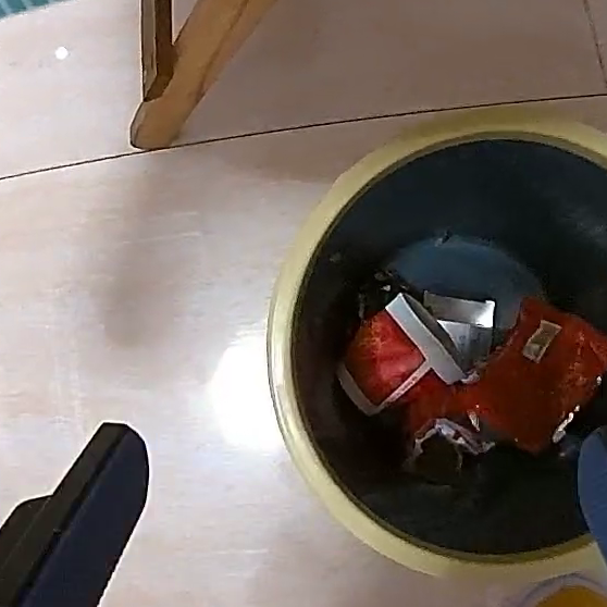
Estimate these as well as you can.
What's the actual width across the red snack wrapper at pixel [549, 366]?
8.3 cm
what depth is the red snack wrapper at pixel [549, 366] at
51.7 cm
